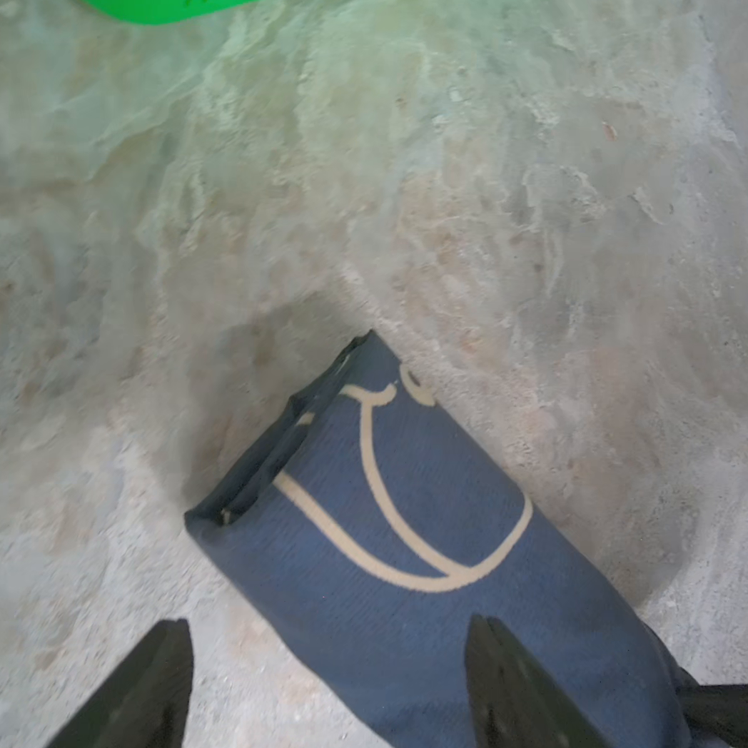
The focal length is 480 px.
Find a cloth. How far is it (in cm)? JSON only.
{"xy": [367, 527], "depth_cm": 16.1}
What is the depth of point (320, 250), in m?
0.20
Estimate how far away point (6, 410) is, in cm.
16.9
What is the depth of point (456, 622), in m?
0.17
